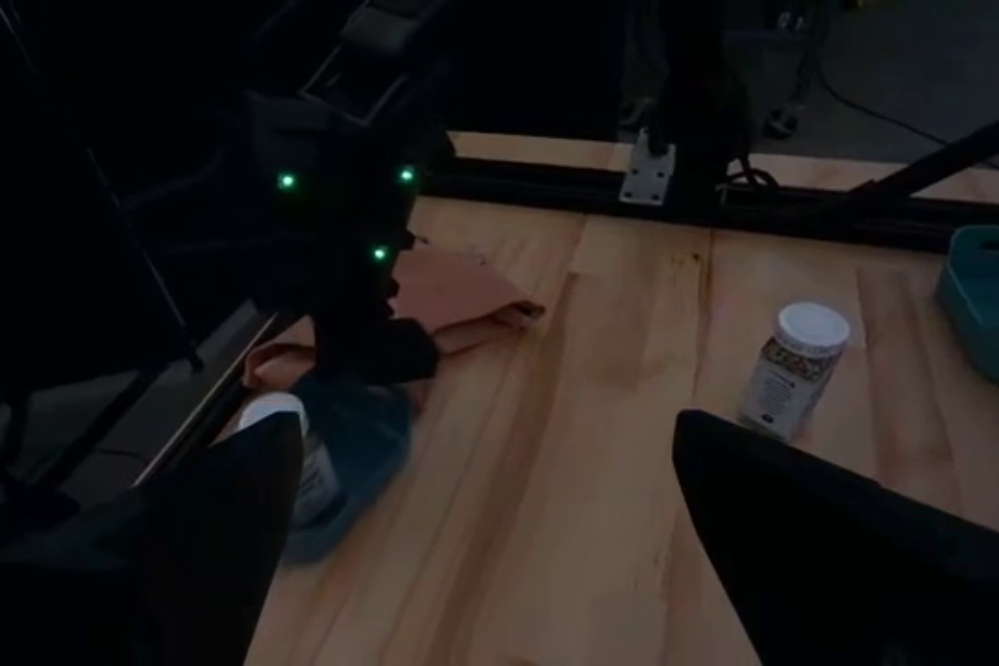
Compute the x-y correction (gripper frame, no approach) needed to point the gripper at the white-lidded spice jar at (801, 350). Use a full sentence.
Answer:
The alignment correction needed for the white-lidded spice jar at (801, 350) in the gripper frame is 9.4 in to the right and 3.6 in down.
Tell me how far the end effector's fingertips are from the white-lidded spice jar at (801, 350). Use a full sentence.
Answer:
The white-lidded spice jar at (801, 350) lies roughly 15.2 in from the fingertips.
